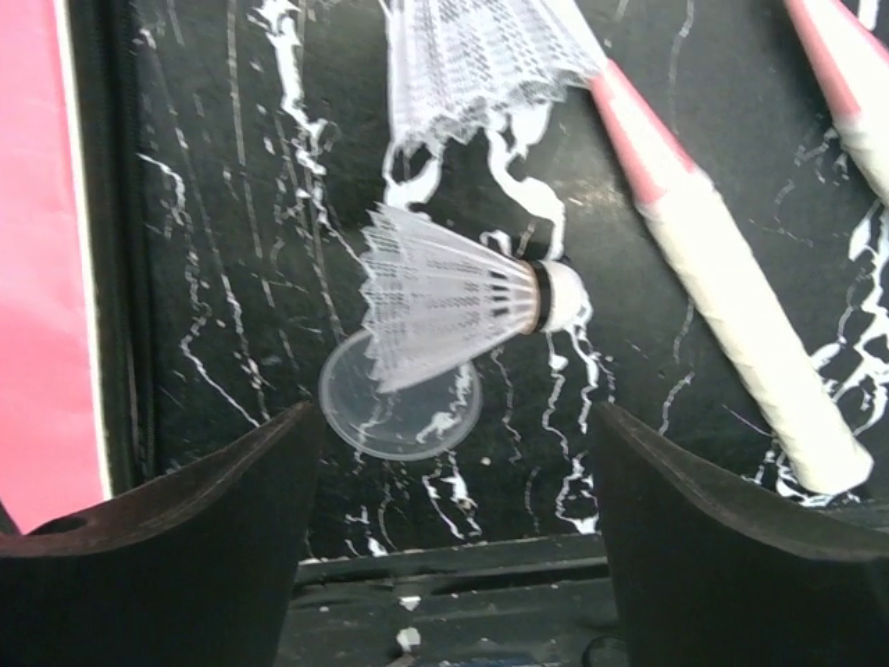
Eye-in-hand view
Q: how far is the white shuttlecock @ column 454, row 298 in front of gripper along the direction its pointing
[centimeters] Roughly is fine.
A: 6
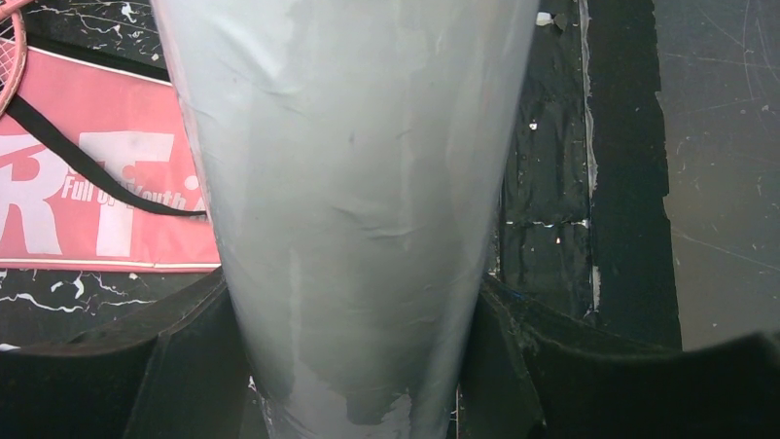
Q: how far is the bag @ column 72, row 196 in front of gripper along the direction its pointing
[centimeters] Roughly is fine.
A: 14
